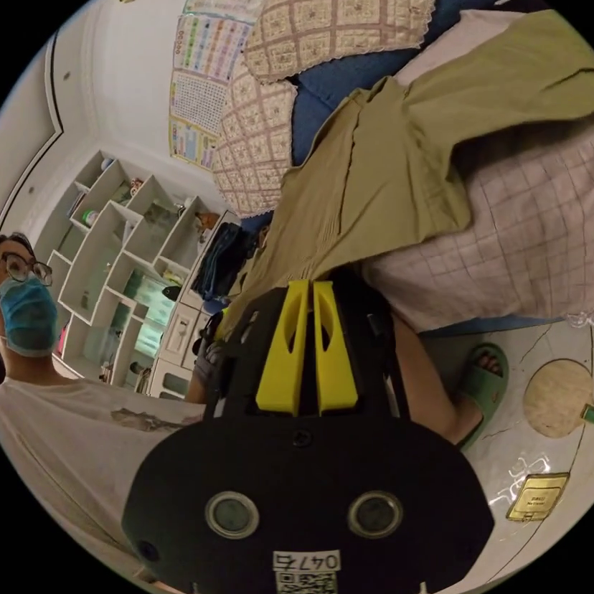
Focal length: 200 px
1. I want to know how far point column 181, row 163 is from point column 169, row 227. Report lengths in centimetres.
114.7 cm
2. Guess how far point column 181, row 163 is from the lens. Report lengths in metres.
2.041 m
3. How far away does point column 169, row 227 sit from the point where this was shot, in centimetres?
284.9 cm
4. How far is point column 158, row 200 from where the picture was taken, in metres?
2.630 m
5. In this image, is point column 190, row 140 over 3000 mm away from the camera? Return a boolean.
false
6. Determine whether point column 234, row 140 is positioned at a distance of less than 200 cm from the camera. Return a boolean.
true
